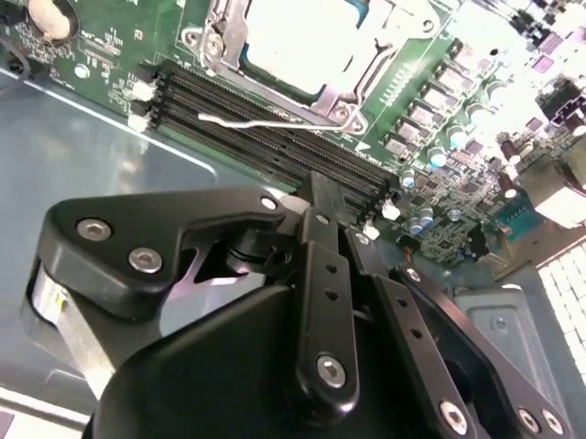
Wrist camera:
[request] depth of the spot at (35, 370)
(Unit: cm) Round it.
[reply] approx. 12 cm
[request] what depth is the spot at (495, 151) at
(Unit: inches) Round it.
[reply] approx. 7 in
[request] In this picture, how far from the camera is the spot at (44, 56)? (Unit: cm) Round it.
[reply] approx. 20 cm
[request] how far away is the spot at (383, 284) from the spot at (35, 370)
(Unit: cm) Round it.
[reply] approx. 12 cm
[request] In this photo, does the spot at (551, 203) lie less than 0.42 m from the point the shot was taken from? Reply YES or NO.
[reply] YES
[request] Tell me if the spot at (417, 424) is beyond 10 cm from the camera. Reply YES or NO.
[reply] NO
